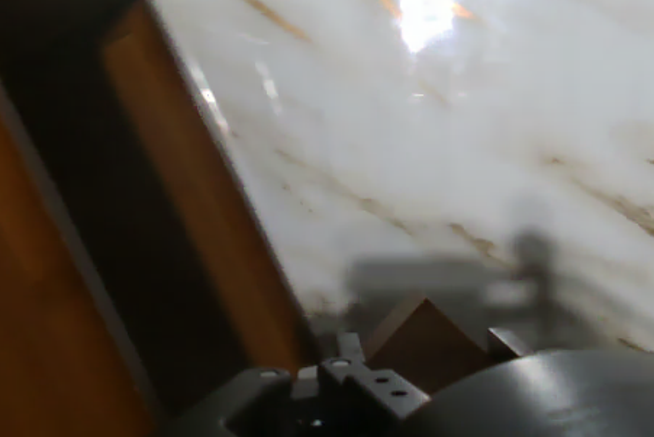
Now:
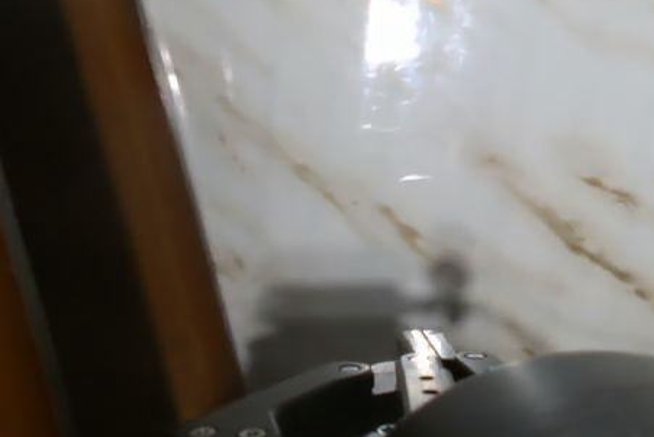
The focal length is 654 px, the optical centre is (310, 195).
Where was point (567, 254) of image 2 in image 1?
[646, 238]
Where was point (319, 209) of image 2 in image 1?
[391, 237]
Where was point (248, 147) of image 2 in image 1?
[312, 191]
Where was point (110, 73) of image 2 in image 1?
[174, 149]
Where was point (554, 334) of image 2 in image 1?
[648, 318]
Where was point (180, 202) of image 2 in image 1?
[259, 255]
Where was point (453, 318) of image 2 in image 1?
[542, 319]
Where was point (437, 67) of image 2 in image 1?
[480, 80]
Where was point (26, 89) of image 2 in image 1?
[102, 177]
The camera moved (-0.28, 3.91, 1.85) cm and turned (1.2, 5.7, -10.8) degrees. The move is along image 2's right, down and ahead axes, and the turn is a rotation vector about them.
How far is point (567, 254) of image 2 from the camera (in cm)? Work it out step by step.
Match in image 1: (646, 238)
Lens distortion: small
Corrected for the turn = (646, 238) rotated by (-1.2, -5.7, 10.8) degrees = (554, 303)
Disparity in y = 303 − 254 = 49 px
Pixels from centre = 303 − 195 = 108 px
Depth = (focal length × move down − pixels from centre × move ahead) / disparity = (654 × 3.91 − 108 × 1.85) / 49 = (2557.14 − 199.8) / 49 = 2357.34 / 49 = 48.1 cm
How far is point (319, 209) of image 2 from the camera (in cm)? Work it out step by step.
Match in image 1: (391, 237)
Lens distortion: small
Corrected for the turn = (391, 237) rotated by (-1.2, -5.7, 10.8) degrees = (315, 259)
Disparity in y = 259 − 209 = 50 px
Pixels from centre = 259 − 195 = 64 px
Depth = (focal length × move down − pixels from centre × move ahead) / disparity = (654 × 3.91 − 64 × 1.85) / 50 = (2557.14 − 118.4) / 50 = 2438.74 / 50 = 48.8 cm
